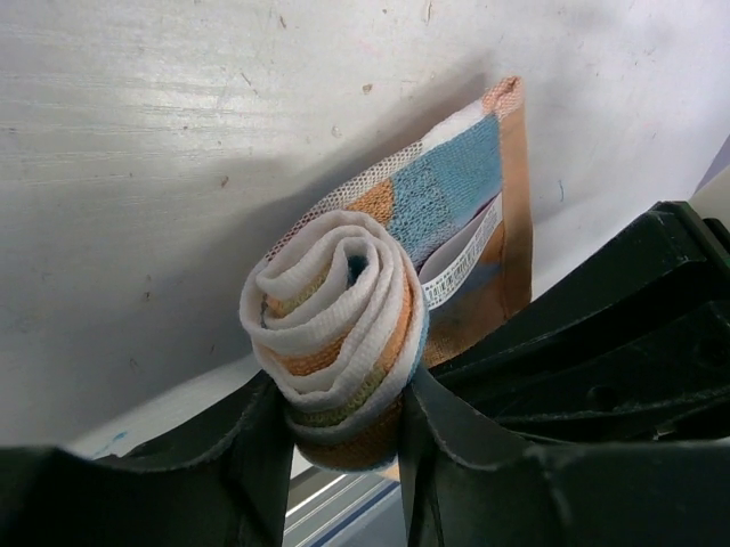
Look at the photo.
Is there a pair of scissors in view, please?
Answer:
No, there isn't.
I need to know: is the surface at column 457, row 522 nearer the camera than the surface at column 185, row 182 is?
Answer:
yep
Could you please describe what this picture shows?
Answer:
A black gripper is holding a rolled-up, multicoloured cloth with a white label above a scuffed white surface.
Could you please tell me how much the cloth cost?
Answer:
I'm sorry, but the photo doesn't show what it cost.
Which of these two is further from the camera: the tight spiral @ column 340, row 305, the surface at column 448, row 421?
Answer:
That's the tight spiral @ column 340, row 305.
does the surface at column 365, row 440 sit further than 20 cm away from the lens
Answer:
nope
